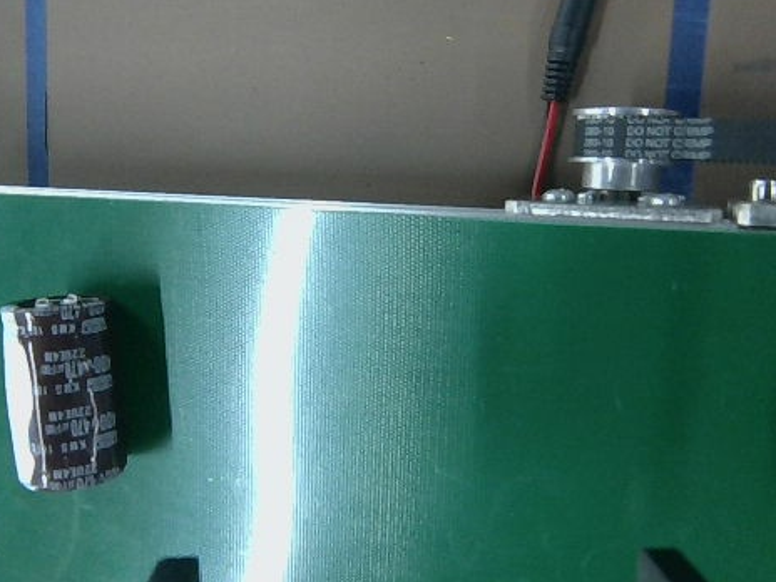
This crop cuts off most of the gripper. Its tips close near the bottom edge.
Current distance from fingertips to the capacitor near (69, 447)?
112 millimetres
